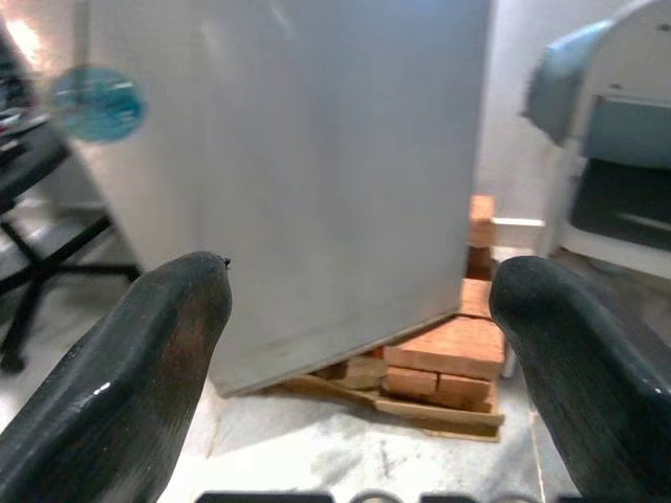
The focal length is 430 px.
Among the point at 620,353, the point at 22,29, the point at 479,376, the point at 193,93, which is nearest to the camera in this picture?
the point at 620,353

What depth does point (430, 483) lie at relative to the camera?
30.24 inches

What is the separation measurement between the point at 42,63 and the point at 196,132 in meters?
0.133

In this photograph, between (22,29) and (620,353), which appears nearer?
(620,353)

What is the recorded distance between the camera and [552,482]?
2.457 feet

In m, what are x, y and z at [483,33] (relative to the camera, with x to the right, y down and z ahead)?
(0.168, -0.249, 0.480)

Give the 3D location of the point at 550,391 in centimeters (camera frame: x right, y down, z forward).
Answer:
(4.1, 2.6, 8.0)

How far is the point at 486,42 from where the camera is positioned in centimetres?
48.8

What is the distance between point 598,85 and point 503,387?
608mm

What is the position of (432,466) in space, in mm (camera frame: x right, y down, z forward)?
(179, 399, 789)

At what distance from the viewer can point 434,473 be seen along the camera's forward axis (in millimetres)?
779

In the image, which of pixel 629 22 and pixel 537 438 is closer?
pixel 629 22

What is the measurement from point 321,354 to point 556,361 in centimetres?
67.7

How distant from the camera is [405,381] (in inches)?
32.49

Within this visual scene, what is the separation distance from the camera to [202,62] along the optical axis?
0.392m

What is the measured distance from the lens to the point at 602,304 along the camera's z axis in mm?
71

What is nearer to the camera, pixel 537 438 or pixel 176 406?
pixel 176 406

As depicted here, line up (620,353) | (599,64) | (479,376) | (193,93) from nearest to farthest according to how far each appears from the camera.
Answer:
(620,353), (193,93), (599,64), (479,376)

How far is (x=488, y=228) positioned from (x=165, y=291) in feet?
3.092

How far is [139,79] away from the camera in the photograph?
382 millimetres

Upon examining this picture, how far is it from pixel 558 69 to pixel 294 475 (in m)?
0.802

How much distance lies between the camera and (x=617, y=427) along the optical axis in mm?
63

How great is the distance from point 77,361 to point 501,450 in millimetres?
890
